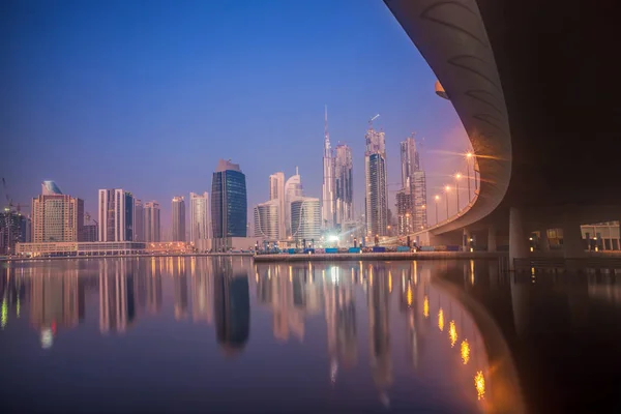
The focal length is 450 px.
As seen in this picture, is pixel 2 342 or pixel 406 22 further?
pixel 2 342

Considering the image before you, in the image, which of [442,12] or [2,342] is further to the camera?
[2,342]

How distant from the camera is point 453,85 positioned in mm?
14641

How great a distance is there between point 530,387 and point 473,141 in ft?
50.1

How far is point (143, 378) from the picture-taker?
12820mm

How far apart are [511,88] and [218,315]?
60.2 feet

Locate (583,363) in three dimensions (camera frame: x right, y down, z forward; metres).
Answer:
(7.60, 4.37, 12.48)

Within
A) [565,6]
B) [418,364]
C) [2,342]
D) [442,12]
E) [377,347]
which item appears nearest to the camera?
[565,6]

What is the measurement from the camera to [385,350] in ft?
49.0

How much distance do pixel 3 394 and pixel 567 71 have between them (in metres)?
16.9

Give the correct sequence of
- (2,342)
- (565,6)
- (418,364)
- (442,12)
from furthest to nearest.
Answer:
(2,342)
(418,364)
(442,12)
(565,6)

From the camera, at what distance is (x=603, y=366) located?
477 inches

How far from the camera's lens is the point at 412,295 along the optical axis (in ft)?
98.0

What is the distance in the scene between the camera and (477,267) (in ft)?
197

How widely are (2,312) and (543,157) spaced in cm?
3285

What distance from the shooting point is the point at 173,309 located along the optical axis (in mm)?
27125

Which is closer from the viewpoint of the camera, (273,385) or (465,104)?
(273,385)

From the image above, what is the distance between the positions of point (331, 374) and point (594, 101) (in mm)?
11802

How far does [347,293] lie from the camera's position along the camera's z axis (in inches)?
1270

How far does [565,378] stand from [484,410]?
3.40 m

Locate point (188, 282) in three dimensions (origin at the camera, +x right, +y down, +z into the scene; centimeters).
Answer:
(-1381, 852, 5088)

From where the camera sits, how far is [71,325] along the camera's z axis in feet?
73.4

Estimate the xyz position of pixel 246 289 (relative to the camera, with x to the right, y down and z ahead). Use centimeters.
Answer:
(-564, 729, 3972)
